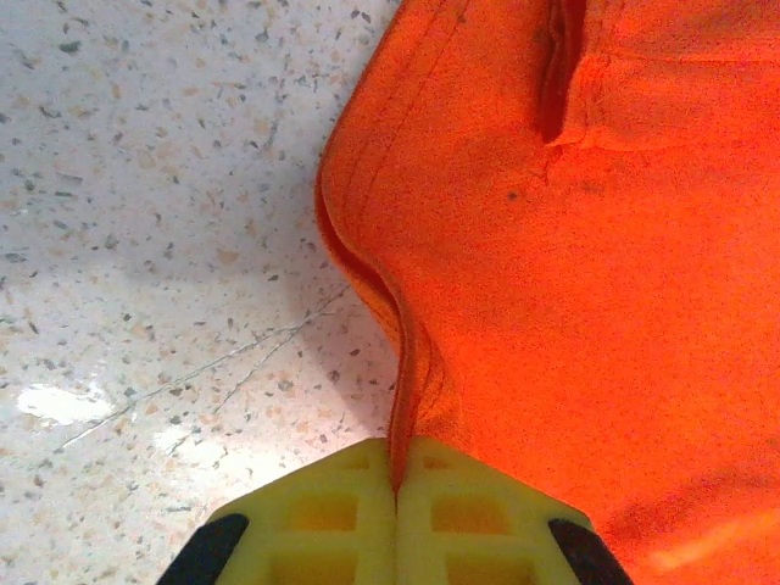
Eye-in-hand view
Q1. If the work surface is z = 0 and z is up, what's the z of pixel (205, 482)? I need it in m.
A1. 0.000

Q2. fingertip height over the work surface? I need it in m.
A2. 0.050

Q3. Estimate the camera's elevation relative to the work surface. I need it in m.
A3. 0.132

